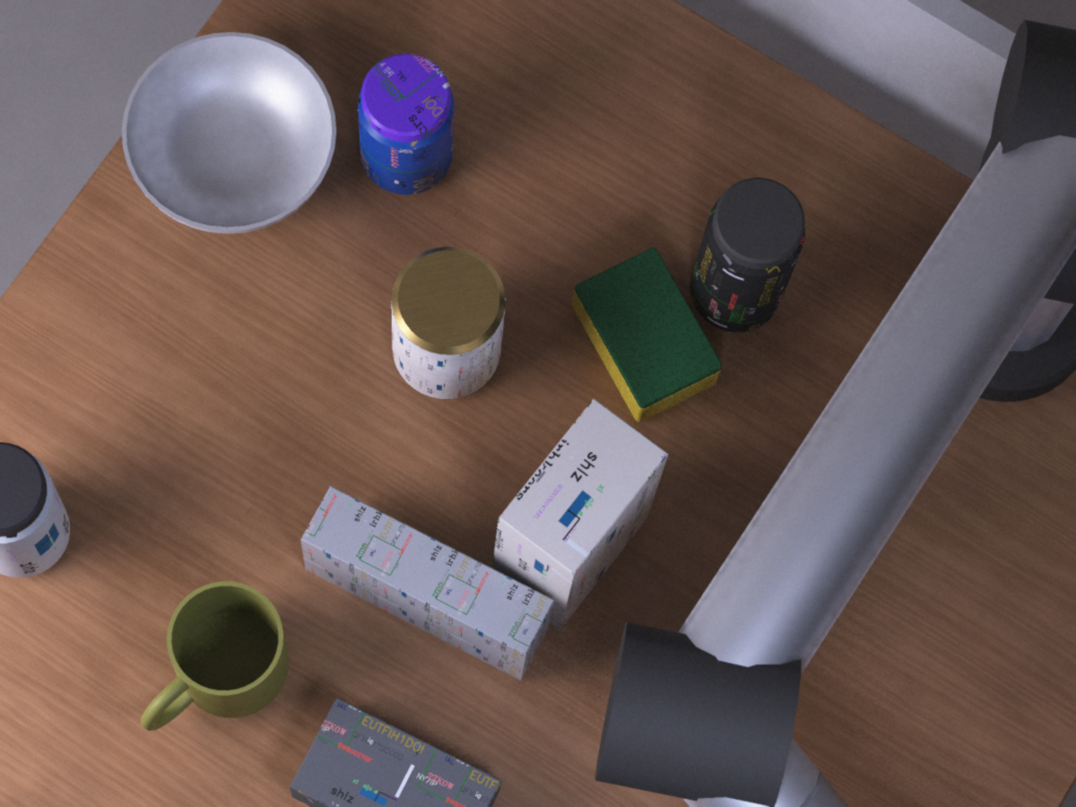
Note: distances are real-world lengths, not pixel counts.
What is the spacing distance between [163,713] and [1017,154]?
64.8cm

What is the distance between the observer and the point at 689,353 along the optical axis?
1893mm

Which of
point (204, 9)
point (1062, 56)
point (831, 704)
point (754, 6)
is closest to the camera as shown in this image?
point (1062, 56)

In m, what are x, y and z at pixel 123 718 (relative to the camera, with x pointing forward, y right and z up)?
(1.846, -0.272, -0.207)

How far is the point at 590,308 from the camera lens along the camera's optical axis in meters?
1.899

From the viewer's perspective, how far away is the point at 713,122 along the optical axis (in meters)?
1.984

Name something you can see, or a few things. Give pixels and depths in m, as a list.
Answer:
- box [384,767]: 1.798 m
- mug [221,655]: 1.857 m

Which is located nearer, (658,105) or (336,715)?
(336,715)

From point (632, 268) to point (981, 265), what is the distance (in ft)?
0.991

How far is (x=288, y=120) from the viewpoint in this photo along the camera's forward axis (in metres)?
1.962

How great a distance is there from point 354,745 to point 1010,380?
0.506 metres

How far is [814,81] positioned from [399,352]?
0.419 meters

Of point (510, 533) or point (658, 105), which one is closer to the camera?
point (510, 533)

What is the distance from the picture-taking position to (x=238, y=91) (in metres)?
1.966

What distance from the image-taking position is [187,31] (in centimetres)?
280.3

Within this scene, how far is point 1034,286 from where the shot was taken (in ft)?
5.561

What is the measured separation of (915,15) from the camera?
1.906 m

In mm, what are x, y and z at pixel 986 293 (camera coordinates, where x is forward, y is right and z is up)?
(1679, 268, 66)
